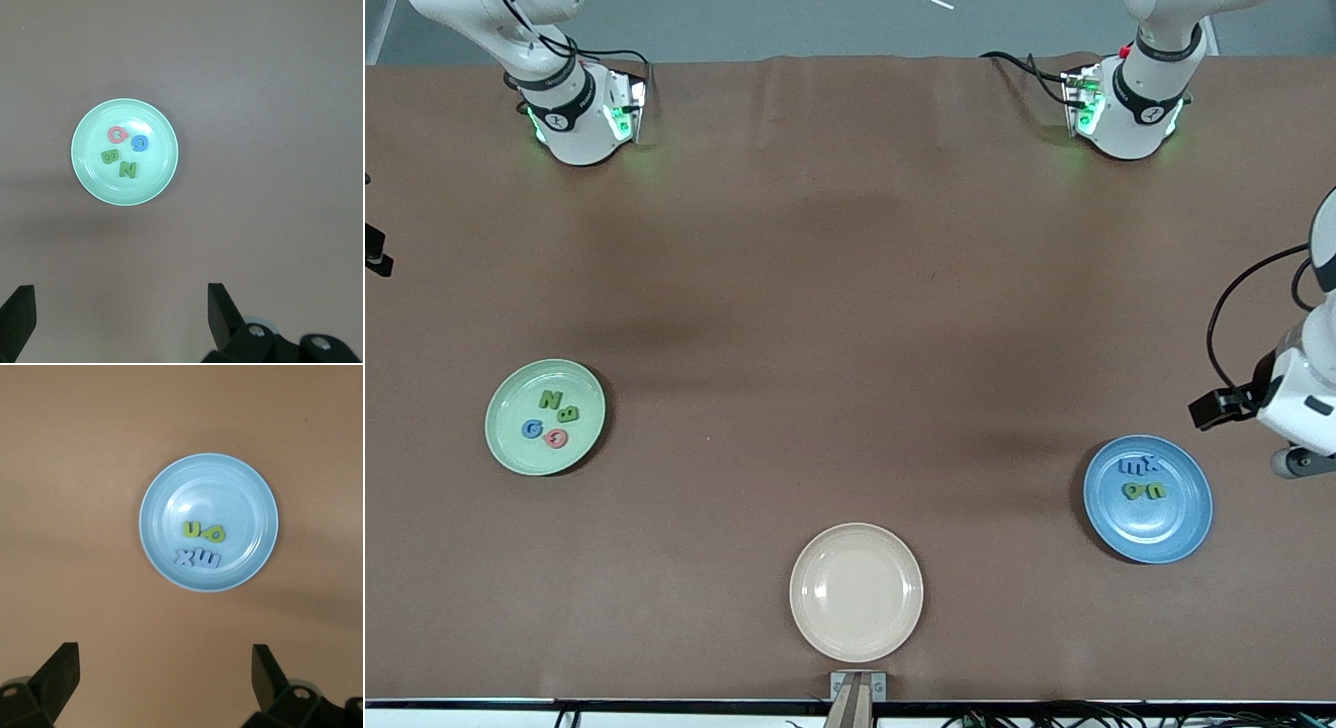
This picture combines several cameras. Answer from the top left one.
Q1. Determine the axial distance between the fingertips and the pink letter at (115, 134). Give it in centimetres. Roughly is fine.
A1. 41 cm

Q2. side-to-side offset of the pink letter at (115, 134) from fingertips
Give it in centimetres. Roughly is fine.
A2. left: 3 cm

